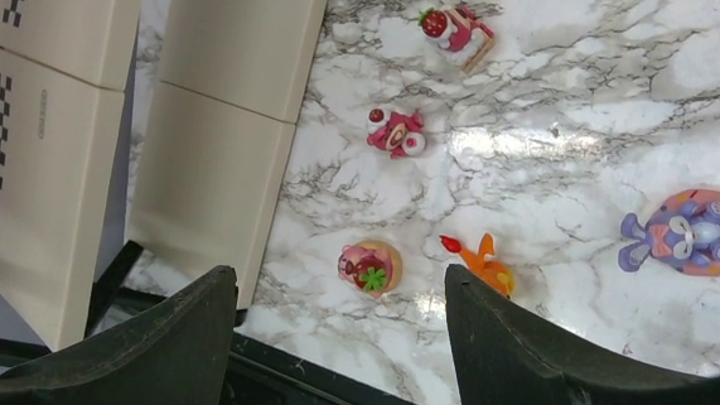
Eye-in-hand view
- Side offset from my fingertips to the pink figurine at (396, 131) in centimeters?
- 4.2 centimetres to the right
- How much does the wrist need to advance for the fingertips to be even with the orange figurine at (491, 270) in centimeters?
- about 14.6 centimetres
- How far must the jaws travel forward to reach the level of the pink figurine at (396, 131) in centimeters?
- about 26.1 centimetres
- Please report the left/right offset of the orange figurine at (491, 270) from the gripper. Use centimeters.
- 11.8 centimetres to the right
